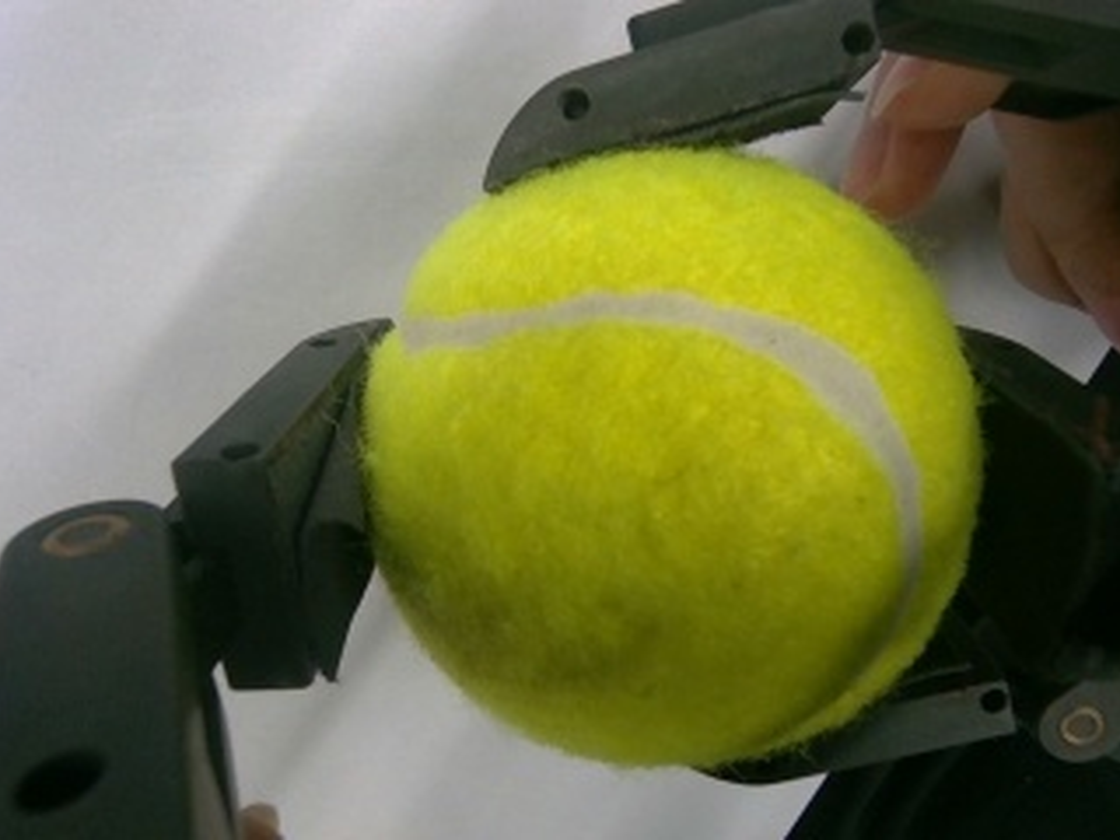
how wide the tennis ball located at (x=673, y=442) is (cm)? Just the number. 5.3
